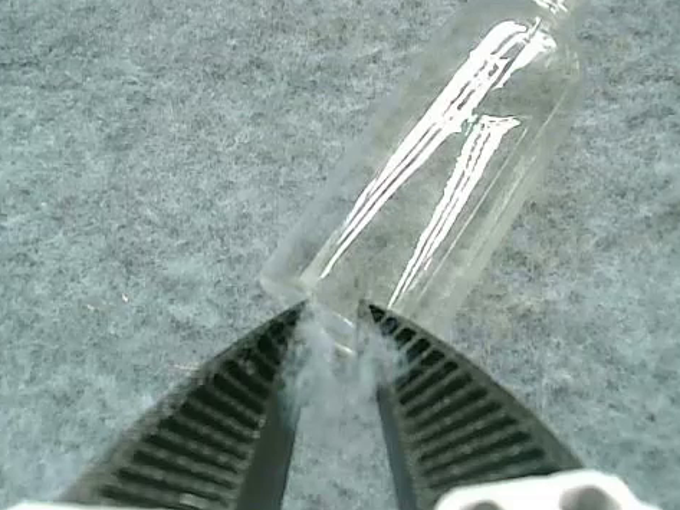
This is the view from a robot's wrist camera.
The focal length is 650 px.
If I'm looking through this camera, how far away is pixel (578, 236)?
16.8 cm
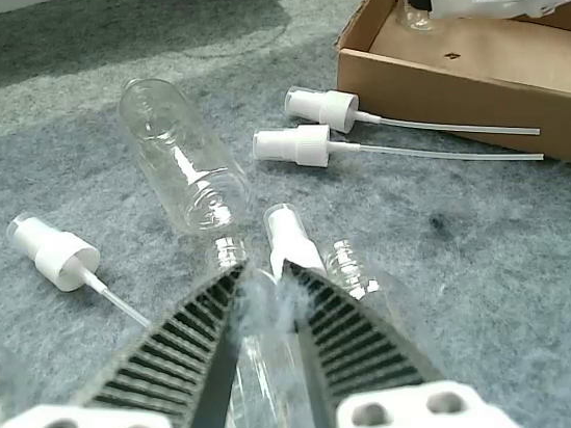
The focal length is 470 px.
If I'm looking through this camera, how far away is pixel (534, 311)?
20.8 cm
